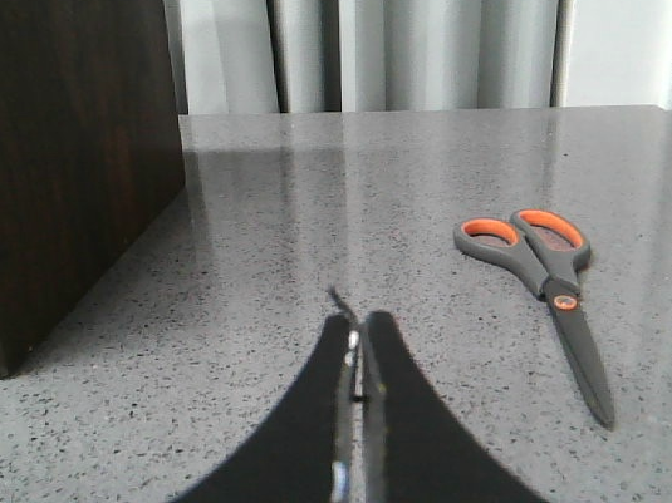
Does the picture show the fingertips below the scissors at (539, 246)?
yes
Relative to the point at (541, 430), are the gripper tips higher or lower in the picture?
higher
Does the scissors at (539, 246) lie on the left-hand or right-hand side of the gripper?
right
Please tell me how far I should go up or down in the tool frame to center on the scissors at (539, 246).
down 9.0 centimetres
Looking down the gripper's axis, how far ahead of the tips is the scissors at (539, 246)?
23.0 centimetres
